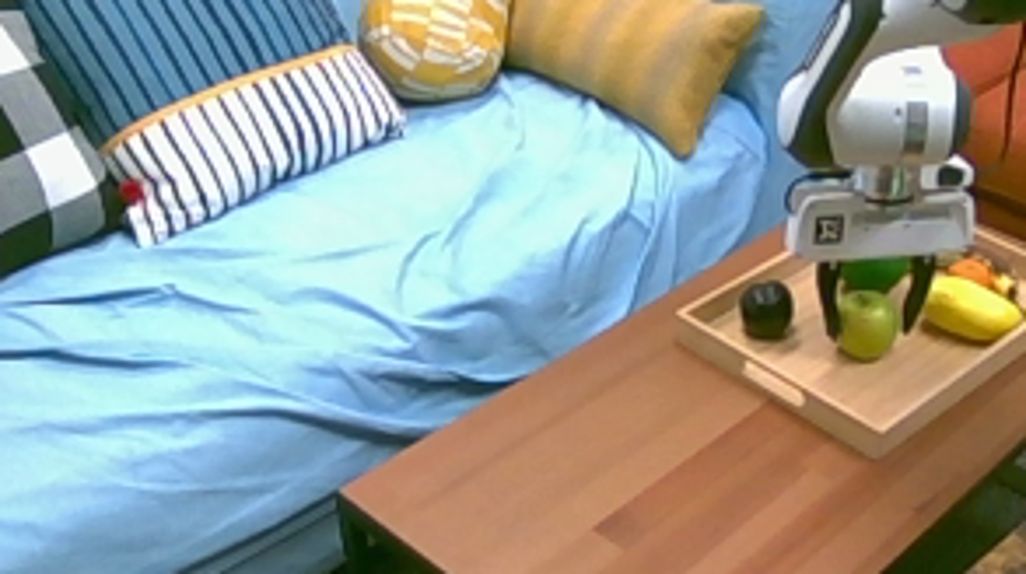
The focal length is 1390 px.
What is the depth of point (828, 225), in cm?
144.4
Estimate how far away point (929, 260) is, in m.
1.49
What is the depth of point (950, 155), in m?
1.31
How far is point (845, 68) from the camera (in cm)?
120.5
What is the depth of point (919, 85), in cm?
129.0
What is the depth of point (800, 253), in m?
1.45
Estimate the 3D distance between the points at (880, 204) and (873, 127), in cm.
16.3
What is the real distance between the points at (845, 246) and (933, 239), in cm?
9.6
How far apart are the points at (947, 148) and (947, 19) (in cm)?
20.8
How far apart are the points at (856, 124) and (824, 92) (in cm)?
5.4
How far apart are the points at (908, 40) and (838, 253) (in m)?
0.35
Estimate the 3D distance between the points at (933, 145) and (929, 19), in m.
0.20
